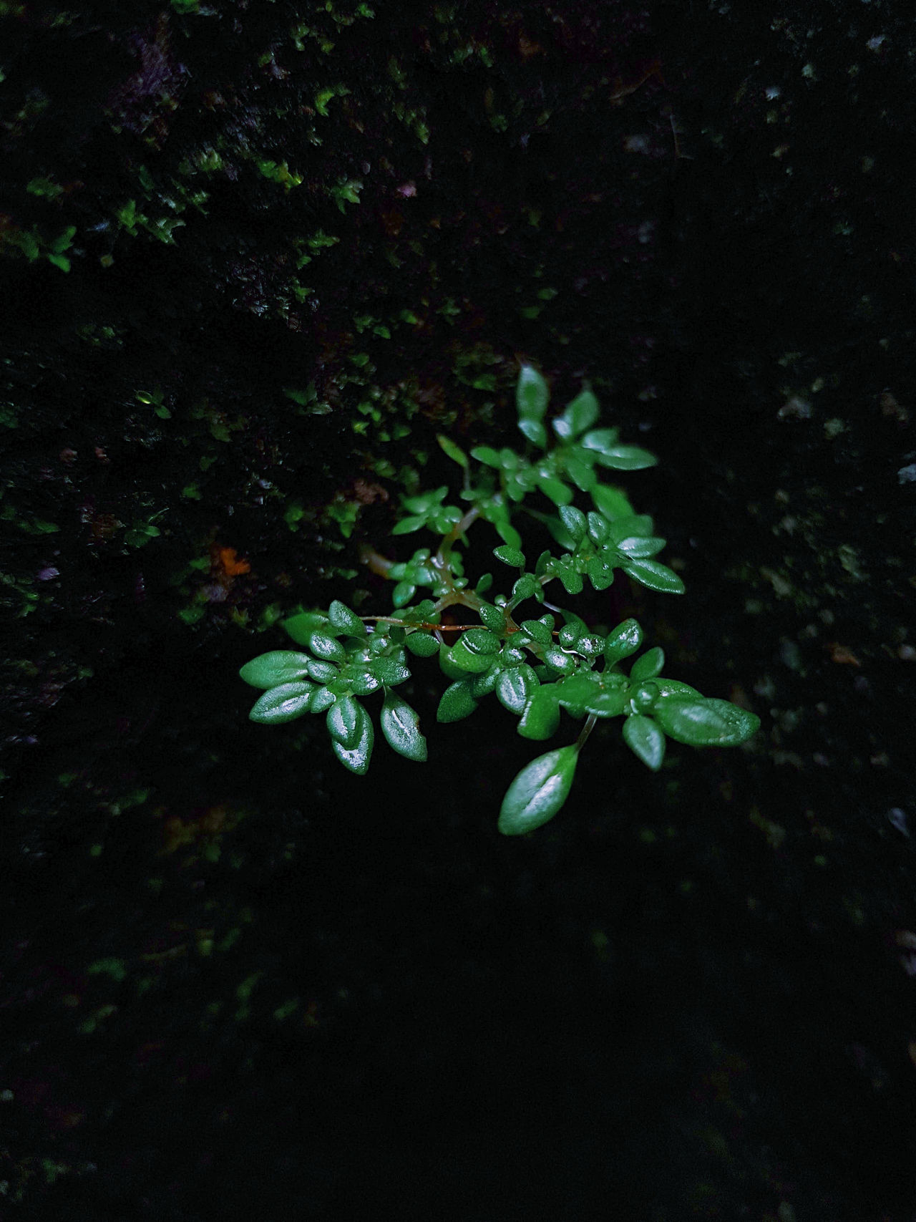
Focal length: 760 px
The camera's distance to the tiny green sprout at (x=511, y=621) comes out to 0.072 m.
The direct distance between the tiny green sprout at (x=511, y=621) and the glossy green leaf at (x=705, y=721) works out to 0.021 m.
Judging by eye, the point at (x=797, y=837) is 0.087 m from the camera.
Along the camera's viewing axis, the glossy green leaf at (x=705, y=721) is 0.059 m out.
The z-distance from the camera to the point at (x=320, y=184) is 0.068 m.
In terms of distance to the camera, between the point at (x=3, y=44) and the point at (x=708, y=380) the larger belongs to the point at (x=708, y=380).
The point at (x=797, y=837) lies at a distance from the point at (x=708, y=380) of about 0.052 m.
